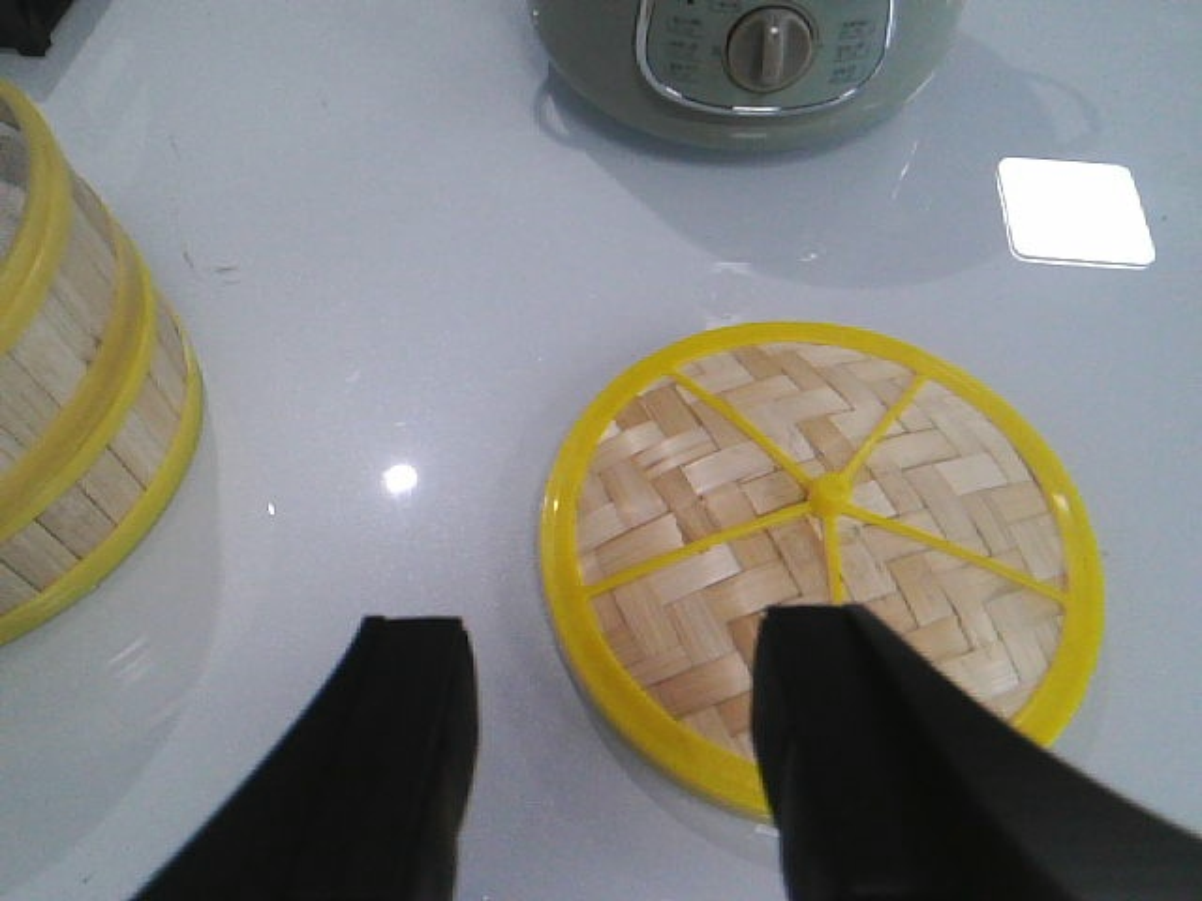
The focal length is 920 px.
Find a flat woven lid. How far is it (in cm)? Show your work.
Position in the image: (821, 545)
Edge pixels: (552, 617), (1076, 491)
Span in the image = sqrt((1076 - 552)^2 + (617 - 491)^2) = 539 px
Physical span: about 22.1 cm
Distance from the camera = focal length * physical span / span in the image = 920 * 22.1 / 539 = 37.7 cm
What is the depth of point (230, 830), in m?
0.074
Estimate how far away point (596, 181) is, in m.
0.509
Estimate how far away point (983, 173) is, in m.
0.515
